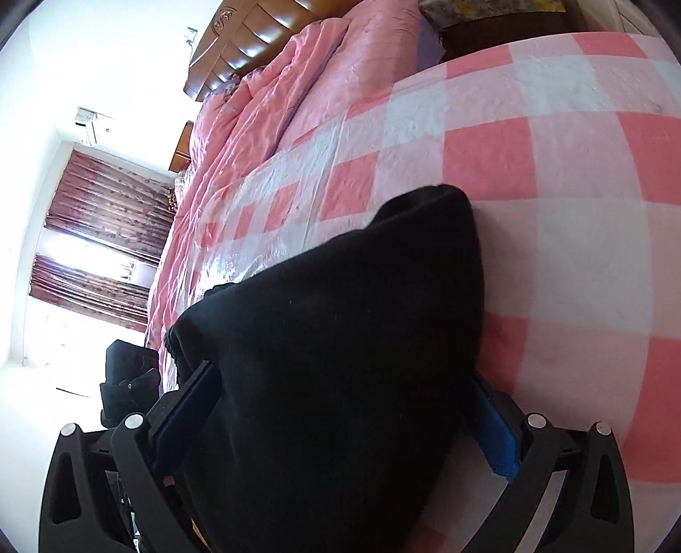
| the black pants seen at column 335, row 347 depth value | 5 in. |
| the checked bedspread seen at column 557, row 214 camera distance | 3 in. |
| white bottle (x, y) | Not found. |
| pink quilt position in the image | column 290, row 103 |
